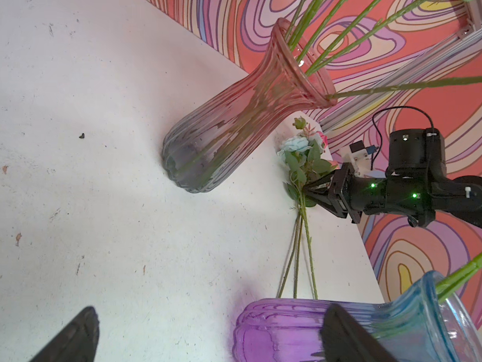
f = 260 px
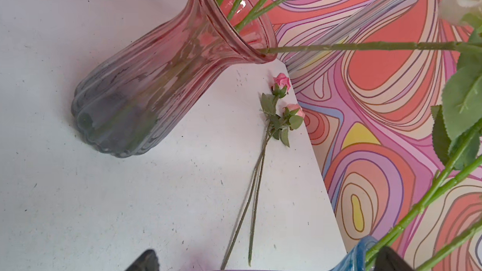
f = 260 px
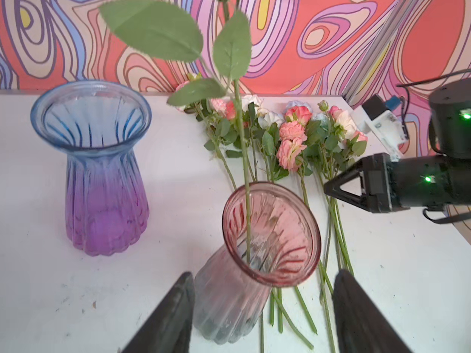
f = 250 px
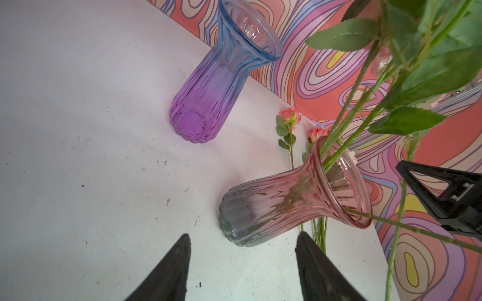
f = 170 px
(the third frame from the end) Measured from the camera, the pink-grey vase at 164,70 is 0.238 m away.
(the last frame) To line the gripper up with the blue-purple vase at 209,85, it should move 0.048 m to the left and 0.052 m up.
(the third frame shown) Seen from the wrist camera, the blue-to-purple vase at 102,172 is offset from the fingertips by 0.168 m to the left.
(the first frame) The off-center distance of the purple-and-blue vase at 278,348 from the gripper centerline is 0.074 m to the right.
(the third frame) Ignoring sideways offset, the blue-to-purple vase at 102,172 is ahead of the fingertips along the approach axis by 0.169 m.
